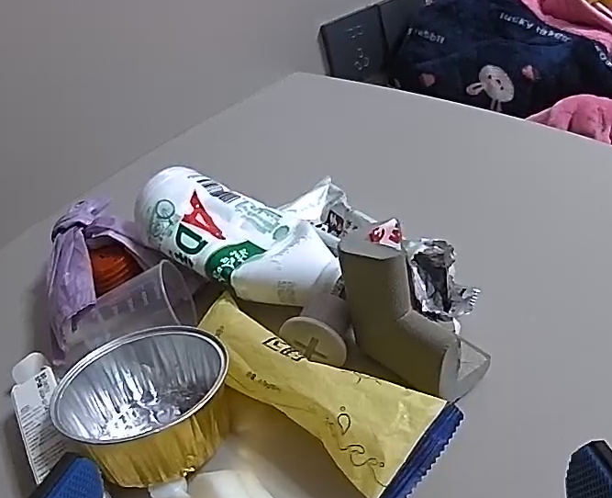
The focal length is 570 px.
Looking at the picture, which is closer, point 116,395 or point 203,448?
point 203,448

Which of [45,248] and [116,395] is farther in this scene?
[45,248]

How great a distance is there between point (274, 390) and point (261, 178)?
0.750 ft

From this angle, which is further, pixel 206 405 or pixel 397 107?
pixel 397 107

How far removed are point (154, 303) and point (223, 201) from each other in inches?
2.91

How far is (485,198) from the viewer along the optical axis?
1.116 feet

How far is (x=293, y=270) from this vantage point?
0.277 metres

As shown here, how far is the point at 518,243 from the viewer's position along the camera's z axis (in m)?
0.299

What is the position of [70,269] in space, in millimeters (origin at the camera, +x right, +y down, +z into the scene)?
(-134, 10, 301)

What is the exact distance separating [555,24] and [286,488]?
0.548 metres

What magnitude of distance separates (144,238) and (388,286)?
0.509 feet

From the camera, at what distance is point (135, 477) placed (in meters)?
0.213

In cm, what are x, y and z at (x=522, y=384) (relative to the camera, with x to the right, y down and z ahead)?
(9.5, 5.8, 22.8)

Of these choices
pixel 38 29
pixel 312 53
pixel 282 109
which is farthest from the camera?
pixel 312 53

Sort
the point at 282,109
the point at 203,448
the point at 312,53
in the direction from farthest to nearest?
the point at 312,53 > the point at 282,109 > the point at 203,448

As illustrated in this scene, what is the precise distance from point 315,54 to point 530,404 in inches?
19.25

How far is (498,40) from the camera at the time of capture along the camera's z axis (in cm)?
55.5

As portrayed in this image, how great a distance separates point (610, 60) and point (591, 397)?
434mm

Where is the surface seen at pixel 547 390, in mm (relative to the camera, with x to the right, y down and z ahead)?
(104, 60, 222)

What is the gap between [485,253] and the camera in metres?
0.301

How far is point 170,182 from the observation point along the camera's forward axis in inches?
12.65

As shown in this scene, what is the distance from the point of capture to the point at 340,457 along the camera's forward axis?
202 millimetres

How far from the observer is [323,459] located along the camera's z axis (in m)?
0.225
